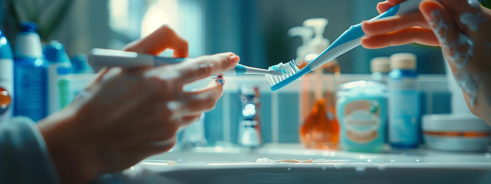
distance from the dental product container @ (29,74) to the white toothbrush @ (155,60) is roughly thirty-five centimetres
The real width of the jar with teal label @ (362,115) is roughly seven centimetres.
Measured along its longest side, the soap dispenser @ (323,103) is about twenty centimetres.
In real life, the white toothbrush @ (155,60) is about seventeen centimetres long.
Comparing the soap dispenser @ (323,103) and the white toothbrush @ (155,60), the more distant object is the soap dispenser.
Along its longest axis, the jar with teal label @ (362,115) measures ten centimetres.
